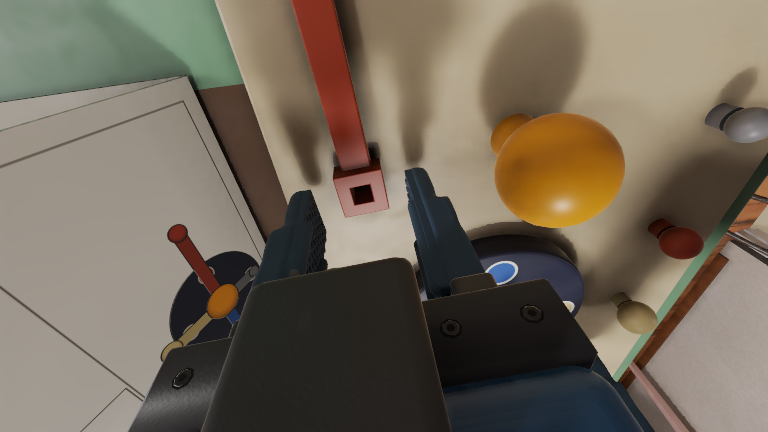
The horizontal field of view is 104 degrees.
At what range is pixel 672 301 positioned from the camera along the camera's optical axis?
29.4cm

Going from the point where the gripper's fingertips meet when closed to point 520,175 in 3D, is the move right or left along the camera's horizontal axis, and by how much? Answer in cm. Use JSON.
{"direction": "right", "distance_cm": 6.5}

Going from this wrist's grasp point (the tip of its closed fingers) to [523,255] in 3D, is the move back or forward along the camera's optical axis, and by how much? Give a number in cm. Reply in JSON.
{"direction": "forward", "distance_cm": 4.1}

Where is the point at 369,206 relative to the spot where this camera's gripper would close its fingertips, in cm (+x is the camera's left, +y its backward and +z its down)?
(-0.3, -1.2, 0.2)

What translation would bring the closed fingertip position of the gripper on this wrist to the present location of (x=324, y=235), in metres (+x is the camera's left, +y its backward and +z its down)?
(0.020, -0.001, 0.017)

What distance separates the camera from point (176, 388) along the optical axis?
0.219 ft

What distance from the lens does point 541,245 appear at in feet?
0.68

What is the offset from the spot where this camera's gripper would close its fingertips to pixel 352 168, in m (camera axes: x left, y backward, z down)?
(0.006, -0.003, -0.018)

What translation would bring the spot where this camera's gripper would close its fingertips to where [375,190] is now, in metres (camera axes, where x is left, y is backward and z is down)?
(-0.006, -0.006, -0.007)

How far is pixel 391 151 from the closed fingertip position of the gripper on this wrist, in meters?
0.03

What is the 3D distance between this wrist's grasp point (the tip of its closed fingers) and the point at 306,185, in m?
0.04

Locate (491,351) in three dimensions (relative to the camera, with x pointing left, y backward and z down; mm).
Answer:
(-22, -61, 27)

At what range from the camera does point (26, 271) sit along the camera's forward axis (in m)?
0.10

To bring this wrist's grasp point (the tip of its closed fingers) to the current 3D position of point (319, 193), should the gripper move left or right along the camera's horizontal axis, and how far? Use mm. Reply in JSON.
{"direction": "left", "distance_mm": 27}

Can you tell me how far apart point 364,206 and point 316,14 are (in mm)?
91

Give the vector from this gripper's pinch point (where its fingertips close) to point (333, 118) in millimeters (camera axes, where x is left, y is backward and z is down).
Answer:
(13, 13, -39)

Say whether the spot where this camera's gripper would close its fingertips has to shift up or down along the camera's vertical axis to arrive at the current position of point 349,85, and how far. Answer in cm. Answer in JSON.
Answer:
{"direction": "up", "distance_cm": 5.1}

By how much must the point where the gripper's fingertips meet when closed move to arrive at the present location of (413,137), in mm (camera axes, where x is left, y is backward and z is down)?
(-27, -5, -35)
